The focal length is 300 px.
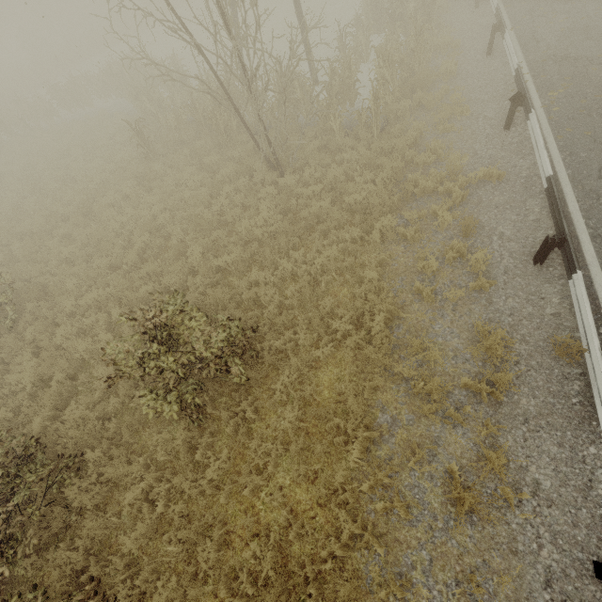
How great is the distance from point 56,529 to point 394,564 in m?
6.19

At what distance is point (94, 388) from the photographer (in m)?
7.36

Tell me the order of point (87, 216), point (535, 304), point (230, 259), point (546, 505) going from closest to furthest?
point (546, 505), point (535, 304), point (230, 259), point (87, 216)

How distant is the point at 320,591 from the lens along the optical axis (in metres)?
4.41

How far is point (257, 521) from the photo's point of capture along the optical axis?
5.15 metres

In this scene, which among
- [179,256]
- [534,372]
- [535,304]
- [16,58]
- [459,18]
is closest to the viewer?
[534,372]

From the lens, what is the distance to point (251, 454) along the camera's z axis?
17.7ft

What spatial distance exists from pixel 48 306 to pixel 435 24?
19.2 m

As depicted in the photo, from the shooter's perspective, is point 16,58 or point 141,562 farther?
point 16,58

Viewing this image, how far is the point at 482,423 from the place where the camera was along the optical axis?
495 cm

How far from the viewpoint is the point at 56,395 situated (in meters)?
7.26

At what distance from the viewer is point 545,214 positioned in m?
6.81

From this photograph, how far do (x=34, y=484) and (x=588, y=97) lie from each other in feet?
51.7

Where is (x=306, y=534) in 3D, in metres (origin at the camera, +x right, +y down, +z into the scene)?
(0.08, 3.70, 4.76)

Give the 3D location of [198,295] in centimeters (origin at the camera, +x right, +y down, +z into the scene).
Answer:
(-276, -14, 808)

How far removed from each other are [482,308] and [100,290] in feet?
32.2

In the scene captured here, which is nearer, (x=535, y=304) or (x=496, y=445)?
(x=496, y=445)

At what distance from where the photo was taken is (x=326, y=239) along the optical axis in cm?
841

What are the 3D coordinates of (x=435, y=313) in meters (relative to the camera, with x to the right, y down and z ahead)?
(2.73, 0.26, 6.12)

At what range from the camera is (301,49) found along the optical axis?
17.9 m

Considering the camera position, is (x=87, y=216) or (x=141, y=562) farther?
(x=87, y=216)
